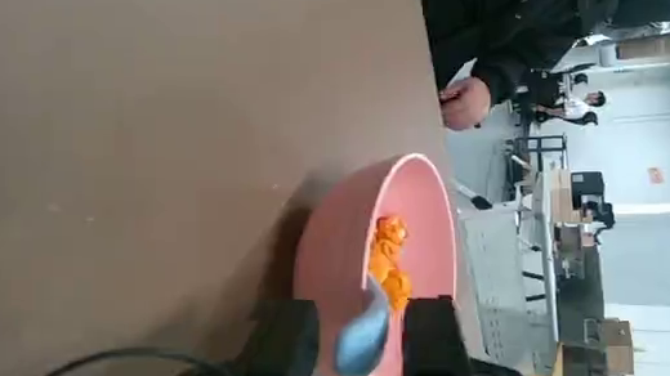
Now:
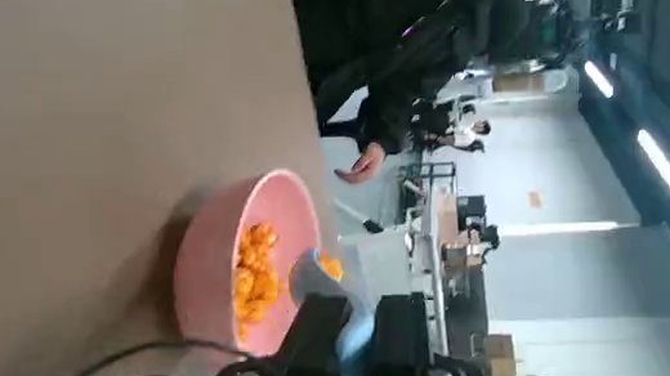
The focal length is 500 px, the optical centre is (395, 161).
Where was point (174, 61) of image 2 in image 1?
[291, 26]
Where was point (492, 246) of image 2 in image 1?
[606, 226]
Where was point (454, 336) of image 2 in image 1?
[565, 319]
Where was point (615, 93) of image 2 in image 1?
out of view
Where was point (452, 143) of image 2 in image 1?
[563, 115]
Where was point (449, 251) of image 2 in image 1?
[561, 230]
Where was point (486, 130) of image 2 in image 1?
[600, 102]
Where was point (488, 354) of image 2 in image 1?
[603, 341]
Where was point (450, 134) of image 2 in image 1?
[560, 106]
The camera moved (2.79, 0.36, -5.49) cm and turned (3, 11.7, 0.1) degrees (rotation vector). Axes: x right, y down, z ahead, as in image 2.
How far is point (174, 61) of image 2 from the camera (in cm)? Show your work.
Match in image 1: (291, 26)
Lens distortion: small
Corrected for the turn = (291, 26) rotated by (-3, -11.7, -0.1) degrees = (180, 46)
Shift in y = 46 − 61 = -15 px
Pixels from centre = 46 − 161 = -115 px
Depth = (focal length × move down − pixels from centre × move ahead) / shift = (500 × 0.36 − (-115) × (-5.49)) / (-15) = (180 − 631.35) / (-15) = -451.35 / (-15) = 30.1 cm
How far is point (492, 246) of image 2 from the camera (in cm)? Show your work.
Match in image 1: (606, 226)
Lens distortion: small
Corrected for the turn = (606, 226) rotated by (-3, -11.7, -0.1) degrees = (495, 248)
Shift in x = 495 − 492 = 3 px, too small to triangulate
Depth ≈ 512.5 cm
